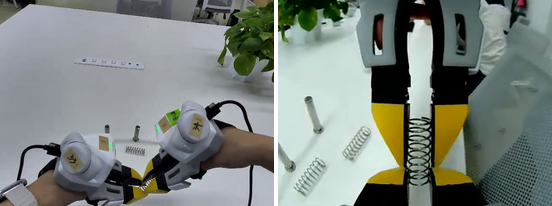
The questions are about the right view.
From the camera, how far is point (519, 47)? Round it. Around 23 centimeters.
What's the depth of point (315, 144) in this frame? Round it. Maybe 20 centimeters.
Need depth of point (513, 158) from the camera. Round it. Maybe 18 centimeters.
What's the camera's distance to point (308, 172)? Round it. Around 16 centimeters.
